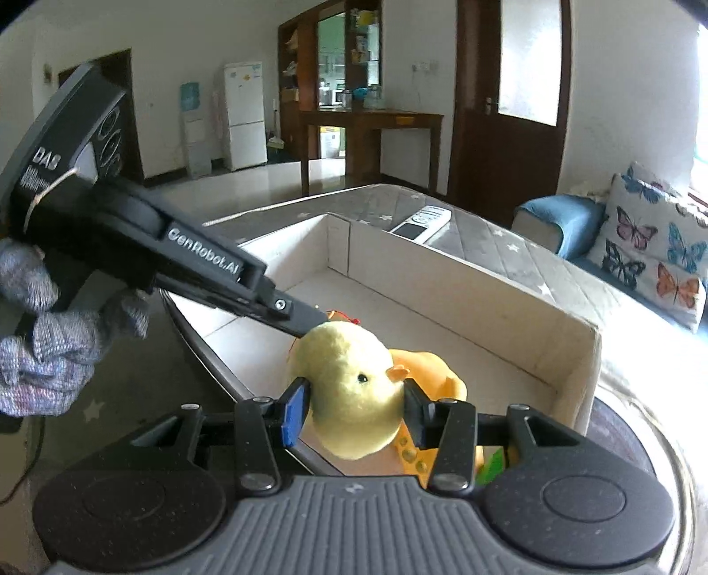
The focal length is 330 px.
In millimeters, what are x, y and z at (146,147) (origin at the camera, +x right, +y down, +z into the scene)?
(-2678, -2036, 3244)

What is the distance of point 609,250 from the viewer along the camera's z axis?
104.1cm

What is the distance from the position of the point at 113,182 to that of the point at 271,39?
4.799 meters

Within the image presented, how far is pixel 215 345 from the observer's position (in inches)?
10.46

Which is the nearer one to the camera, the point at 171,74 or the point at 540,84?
the point at 540,84

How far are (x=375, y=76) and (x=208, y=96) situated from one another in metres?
2.240

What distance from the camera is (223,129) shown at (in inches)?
137.13

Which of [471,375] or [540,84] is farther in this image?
[540,84]

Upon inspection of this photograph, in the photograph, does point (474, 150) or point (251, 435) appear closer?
point (251, 435)

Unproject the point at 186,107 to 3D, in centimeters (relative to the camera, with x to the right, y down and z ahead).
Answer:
(-213.9, -253.0, 321.2)

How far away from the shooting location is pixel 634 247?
3.152ft

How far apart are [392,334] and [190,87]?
449.5 centimetres

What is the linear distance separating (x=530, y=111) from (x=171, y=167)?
13.370 ft

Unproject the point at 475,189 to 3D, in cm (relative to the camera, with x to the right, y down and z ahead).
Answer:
(88.8, -85.6, 219.5)

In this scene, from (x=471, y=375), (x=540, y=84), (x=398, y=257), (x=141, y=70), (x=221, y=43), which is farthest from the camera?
(x=221, y=43)

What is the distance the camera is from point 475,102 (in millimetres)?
1891

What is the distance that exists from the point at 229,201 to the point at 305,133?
115.4cm

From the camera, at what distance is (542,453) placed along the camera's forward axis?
0.197 ft

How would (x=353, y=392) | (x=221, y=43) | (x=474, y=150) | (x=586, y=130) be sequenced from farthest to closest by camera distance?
(x=221, y=43) → (x=474, y=150) → (x=586, y=130) → (x=353, y=392)

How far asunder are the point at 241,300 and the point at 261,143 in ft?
13.767

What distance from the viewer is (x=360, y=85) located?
2.721 metres

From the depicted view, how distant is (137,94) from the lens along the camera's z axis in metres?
2.784

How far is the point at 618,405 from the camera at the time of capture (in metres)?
0.209
